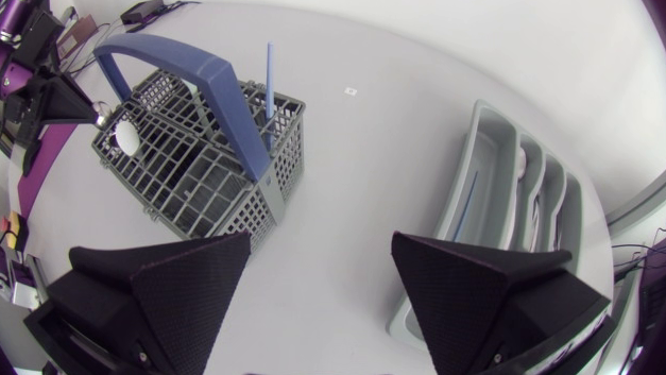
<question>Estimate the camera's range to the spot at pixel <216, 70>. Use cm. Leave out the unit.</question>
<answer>10</answer>
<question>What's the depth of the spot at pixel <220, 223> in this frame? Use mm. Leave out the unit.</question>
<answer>159</answer>
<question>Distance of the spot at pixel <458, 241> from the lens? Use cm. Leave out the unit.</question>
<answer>28</answer>
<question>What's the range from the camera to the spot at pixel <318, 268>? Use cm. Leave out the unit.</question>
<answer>26</answer>
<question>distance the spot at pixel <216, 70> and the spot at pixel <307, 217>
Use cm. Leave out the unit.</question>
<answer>21</answer>
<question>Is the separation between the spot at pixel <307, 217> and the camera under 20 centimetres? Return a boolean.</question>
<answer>false</answer>
